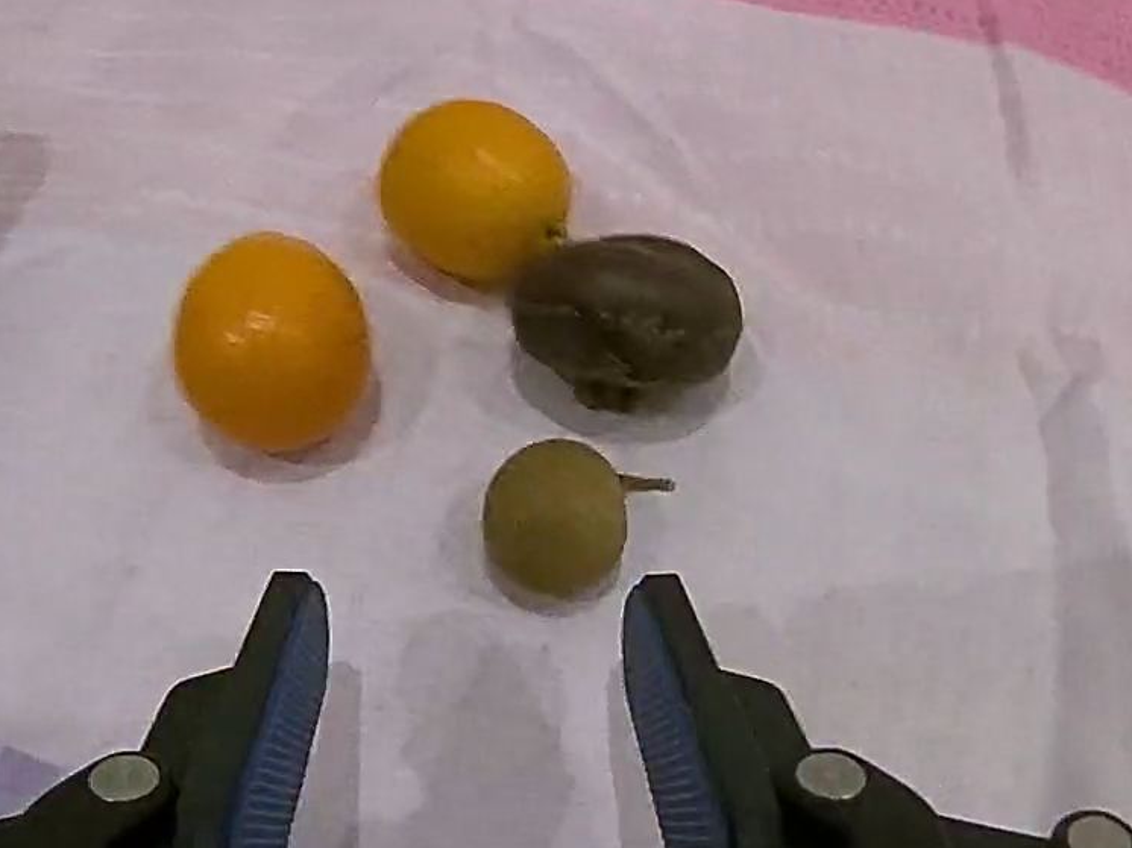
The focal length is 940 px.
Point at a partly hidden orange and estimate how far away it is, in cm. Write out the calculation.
Pixel: (270, 326)
Edges: (217, 430), (326, 256)
Apparent size = √((326 − 217)² + (430 − 256)²) = 205 px
True size ≈ 3.6 cm
Distance = focal length × true size ÷ apparent size = 940 × 3.6 ÷ 205 = 16.5 cm
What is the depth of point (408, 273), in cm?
19.8
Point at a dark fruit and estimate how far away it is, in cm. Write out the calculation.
Pixel: (633, 320)
Edges: (519, 341), (739, 302)
Apparent size = √((739 − 519)² + (341 − 302)²) = 223 px
True size ≈ 3.9 cm
Distance = focal length × true size ÷ apparent size = 940 × 3.9 ÷ 223 = 16.4 cm
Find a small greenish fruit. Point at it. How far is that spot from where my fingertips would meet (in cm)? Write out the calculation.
Where the fingertips would meet: pixel (479, 614), depth ≈ 12.9 cm
Small greenish fruit: pixel (557, 505), depth ≈ 14.2 cm
Forward = object depth − fingertip depth = 14.2 − 12.9 = 1.3 cm
Right of the fingertips ≈ 1.2 cm
Down from the fingertips ≈ -1.4 cm
Total distance = √(forward² + right² + down²) = √(1.3² + 1.2² + (-1.4)²) = 2.3 cm
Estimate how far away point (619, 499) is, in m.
0.146
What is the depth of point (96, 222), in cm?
21.4
